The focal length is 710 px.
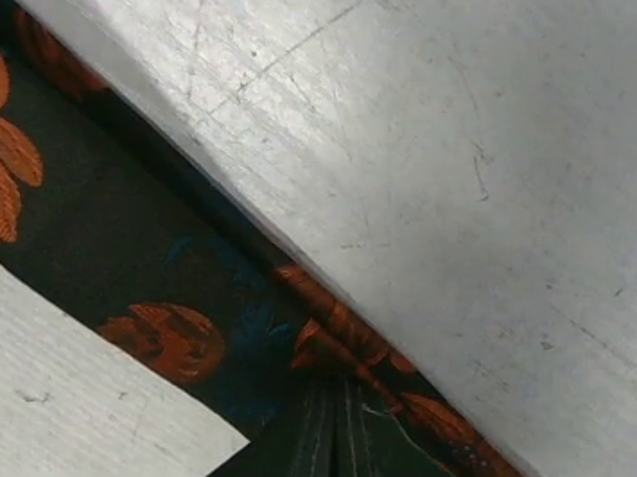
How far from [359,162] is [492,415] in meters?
0.062

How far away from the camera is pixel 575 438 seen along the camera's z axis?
5.78 inches

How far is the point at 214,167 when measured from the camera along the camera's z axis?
5.40 inches

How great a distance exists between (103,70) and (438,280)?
75 millimetres

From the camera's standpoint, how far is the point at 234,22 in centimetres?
12.5

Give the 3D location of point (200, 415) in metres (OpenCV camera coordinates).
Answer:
(-0.028, 0.041, 0.164)

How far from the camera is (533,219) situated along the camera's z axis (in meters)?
0.129

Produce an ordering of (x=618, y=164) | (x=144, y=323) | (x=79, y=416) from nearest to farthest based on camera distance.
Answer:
(x=618, y=164)
(x=144, y=323)
(x=79, y=416)

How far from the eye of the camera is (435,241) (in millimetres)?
135

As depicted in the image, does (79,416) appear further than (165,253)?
Yes

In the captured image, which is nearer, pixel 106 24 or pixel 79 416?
pixel 106 24

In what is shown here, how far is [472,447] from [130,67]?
0.104m

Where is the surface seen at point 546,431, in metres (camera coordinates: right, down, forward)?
(0.049, 0.041, 0.148)

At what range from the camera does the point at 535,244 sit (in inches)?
5.16

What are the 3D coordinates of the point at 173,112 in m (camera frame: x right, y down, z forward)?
(-0.027, -0.024, 0.134)

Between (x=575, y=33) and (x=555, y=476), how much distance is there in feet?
0.309

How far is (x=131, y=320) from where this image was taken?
143mm

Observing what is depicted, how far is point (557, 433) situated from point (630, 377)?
20 mm

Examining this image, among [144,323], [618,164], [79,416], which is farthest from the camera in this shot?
[79,416]

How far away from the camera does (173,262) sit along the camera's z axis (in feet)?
0.454

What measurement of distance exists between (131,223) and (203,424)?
55 mm

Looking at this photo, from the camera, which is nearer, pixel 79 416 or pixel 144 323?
pixel 144 323

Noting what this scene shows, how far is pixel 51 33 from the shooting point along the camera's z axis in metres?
0.133
